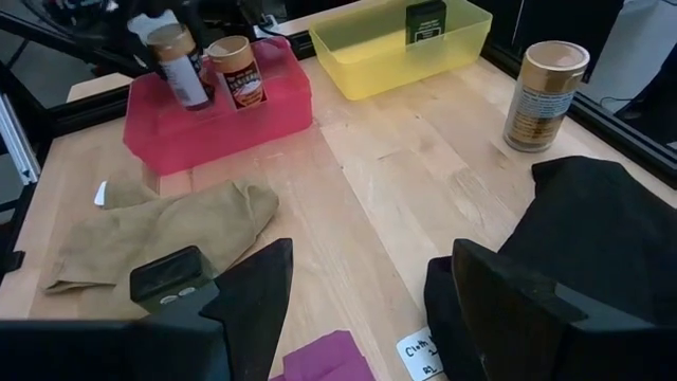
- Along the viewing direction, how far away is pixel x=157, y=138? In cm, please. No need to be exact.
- 43 cm
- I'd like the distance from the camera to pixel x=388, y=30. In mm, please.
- 650 mm
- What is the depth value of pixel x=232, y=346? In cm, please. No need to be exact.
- 6 cm
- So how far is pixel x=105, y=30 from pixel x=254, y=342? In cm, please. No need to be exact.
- 45 cm
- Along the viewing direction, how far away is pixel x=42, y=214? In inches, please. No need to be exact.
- 18 in
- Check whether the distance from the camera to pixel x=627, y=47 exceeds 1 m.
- yep
